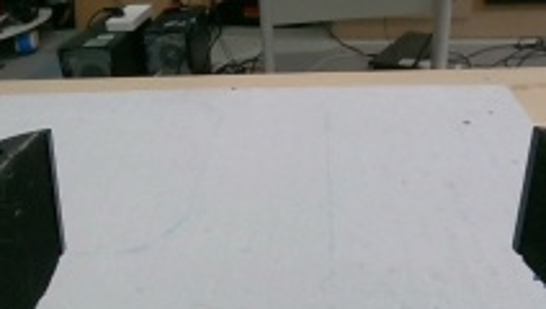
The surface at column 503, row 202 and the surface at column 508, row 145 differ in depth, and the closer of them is the surface at column 503, row 202.
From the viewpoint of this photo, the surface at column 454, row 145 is 334 mm away.
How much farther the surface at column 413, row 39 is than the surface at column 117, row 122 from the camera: 2048 mm.
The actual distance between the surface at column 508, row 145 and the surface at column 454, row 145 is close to 30 mm.
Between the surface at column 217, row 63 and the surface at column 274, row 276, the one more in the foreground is the surface at column 274, row 276.
